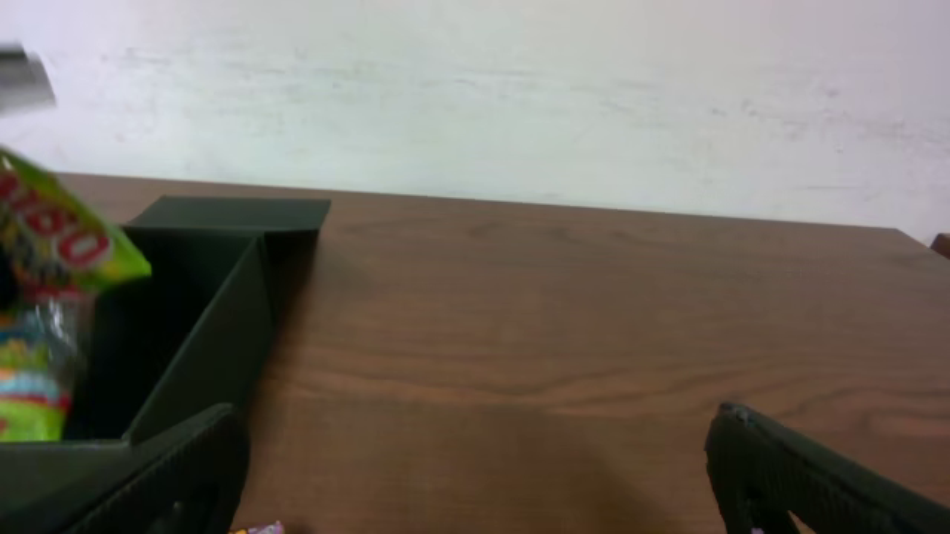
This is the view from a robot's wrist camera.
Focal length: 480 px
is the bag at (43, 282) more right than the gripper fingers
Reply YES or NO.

NO

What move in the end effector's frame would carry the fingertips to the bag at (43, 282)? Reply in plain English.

In the gripper's frame, the offset from the fingertips to the bag at (43, 282) is 22.8 cm left, 4.3 cm down and 15.3 cm forward.

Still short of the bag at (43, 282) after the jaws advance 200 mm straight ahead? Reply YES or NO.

NO

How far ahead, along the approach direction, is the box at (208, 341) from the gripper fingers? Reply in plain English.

To be level with the box at (208, 341), the gripper must still advance 14.2 cm.

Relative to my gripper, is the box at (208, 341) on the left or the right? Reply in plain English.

From the hand's current position, the box at (208, 341) is to the left.

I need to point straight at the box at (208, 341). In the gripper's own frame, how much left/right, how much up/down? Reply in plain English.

To line the gripper up with the box at (208, 341) in its own frame, it should move 14.0 cm left and 7.2 cm down.

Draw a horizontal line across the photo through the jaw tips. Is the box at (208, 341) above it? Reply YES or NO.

YES.

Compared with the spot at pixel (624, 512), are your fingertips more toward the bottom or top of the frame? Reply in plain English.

The fingertips are closer to the top edge than the spot at pixel (624, 512).

